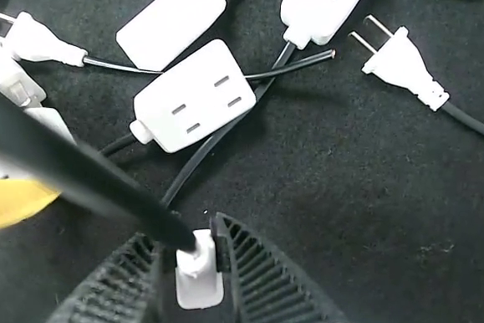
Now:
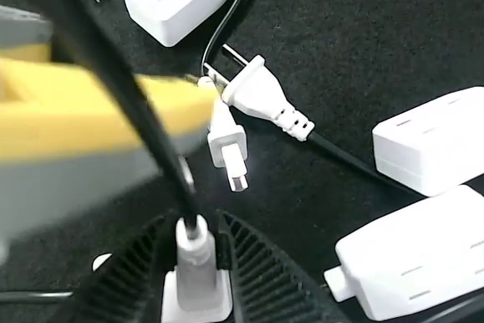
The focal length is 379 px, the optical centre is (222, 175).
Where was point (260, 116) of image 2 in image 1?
[43, 59]
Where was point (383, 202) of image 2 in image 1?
hidden
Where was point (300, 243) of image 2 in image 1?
[102, 141]
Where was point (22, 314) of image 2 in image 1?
out of view
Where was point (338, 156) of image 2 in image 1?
[111, 67]
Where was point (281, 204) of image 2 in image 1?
[81, 118]
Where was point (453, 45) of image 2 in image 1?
out of view
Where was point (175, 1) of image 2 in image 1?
out of view
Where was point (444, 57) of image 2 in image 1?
out of view
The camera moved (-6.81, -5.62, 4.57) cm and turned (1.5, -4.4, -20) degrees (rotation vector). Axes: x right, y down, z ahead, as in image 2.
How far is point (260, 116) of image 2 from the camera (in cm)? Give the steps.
In image 1: (43, 59)
Lens distortion: small
Corrected for the turn = (43, 59) rotated by (-1.5, 4.4, 20) degrees = (125, 25)
Parallax in x = 125 - 260 = -135 px
Pixels from centre = 125 - 222 = -97 px
Depth = (focal length · move right - pixels from centre · move ahead) / parallax = (379 · (-6.81) - (-97) · 4.57) / (-135) = (-2580.99 - (-443.29)) / (-135) = -2137.7 / (-135) = 15.8 cm
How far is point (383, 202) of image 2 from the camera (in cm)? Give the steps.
In image 1: hidden, so can't triangulate
Estimated depth ≈ 15.0 cm
